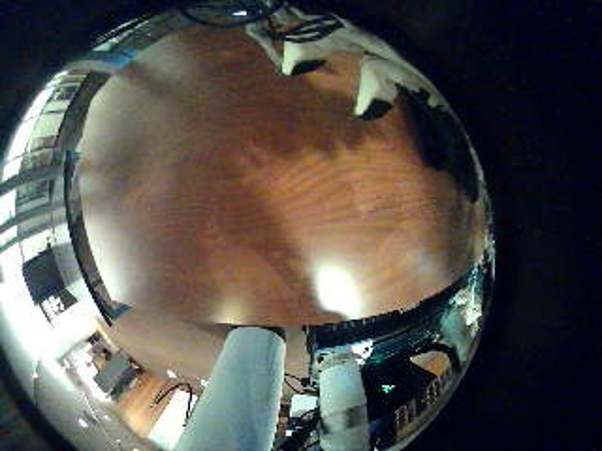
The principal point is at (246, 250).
the surface at (x=155, y=331) vs the surface at (x=369, y=282) closest: surface at (x=369, y=282)
the surface at (x=354, y=312) or the surface at (x=142, y=226) in front: surface at (x=354, y=312)
farther of the surface at (x=143, y=326) and the surface at (x=204, y=324): surface at (x=143, y=326)
